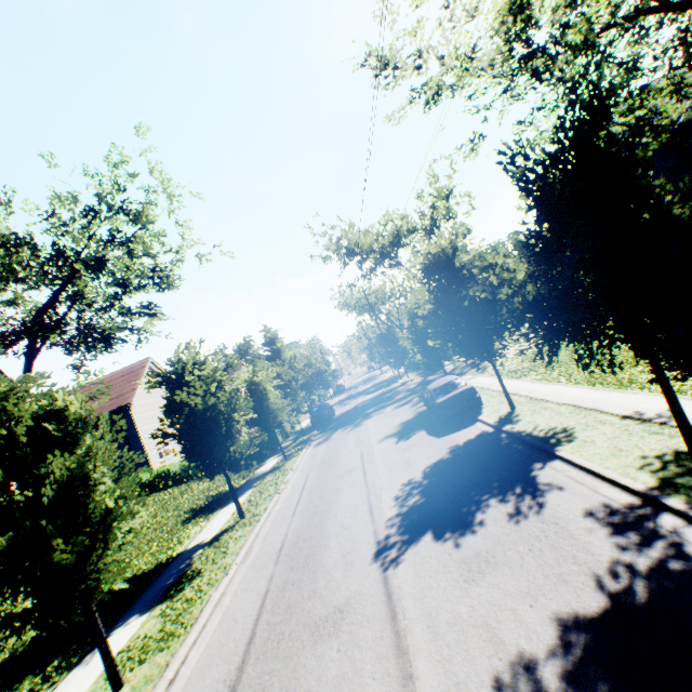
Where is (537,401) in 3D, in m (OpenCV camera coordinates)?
(6.90, 2.00, 12.45)

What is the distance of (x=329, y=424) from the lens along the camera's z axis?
29906mm

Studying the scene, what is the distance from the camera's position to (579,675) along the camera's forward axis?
362 centimetres

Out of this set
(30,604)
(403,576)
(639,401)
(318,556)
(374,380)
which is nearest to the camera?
(403,576)

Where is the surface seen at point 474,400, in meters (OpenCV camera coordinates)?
(5.24, 2.23, 14.16)

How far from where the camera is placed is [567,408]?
1070cm

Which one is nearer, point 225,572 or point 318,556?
point 318,556

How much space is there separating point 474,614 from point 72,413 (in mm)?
7836

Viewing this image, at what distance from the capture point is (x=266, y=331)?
52562mm

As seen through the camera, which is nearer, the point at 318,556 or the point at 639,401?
the point at 318,556

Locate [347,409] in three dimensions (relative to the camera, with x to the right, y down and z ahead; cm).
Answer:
(16, 640, 3503)

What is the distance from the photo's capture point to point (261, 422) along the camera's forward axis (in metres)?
20.0

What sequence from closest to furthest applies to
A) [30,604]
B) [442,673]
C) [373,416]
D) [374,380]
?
[442,673]
[30,604]
[373,416]
[374,380]

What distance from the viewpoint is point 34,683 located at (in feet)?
25.3

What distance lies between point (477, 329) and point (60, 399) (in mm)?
11632

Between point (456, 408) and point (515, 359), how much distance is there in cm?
1039

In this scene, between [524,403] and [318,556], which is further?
[524,403]

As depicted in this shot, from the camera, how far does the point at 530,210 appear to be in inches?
225

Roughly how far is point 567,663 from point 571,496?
3415 millimetres

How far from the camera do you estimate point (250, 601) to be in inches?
301

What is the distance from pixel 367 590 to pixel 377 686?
6.31 feet

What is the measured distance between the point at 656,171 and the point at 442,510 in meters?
18.4

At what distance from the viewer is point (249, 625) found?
6.81m
